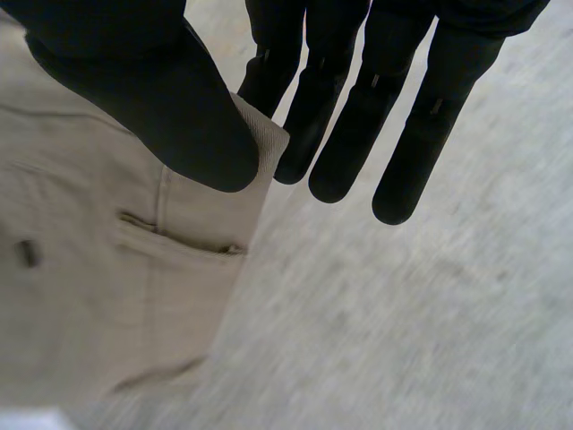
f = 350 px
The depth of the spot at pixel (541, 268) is 53.3 cm.
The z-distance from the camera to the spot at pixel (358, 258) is 58.1 cm.
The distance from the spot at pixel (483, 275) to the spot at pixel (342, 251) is 22.0 cm.
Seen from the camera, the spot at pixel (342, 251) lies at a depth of 58.9 cm.
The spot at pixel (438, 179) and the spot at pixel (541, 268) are 20.3 cm apart.
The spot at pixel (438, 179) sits 60.0 cm from the camera.
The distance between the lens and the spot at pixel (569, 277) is 52.3 cm.
